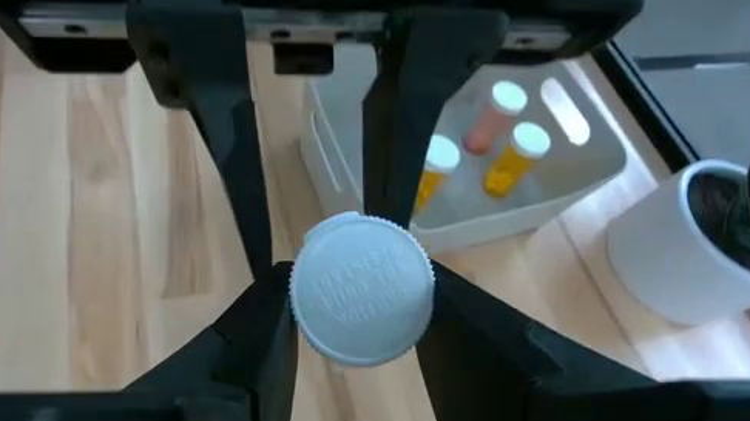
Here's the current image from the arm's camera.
### Would pushing the yellow bottle @ <527, 148> away from the white cap @ <361, 282> send it rightward in this image?
yes

### Viewed from the camera, which direction does the yellow bottle @ <527, 148> move if it trades places with the white cap @ <361, 282>: right or left?
left

### If this were one lens of a stereo pair, which would show the larger disparity between left and right images: the white cap @ <361, 282> or the yellow bottle @ <527, 148>?
the white cap

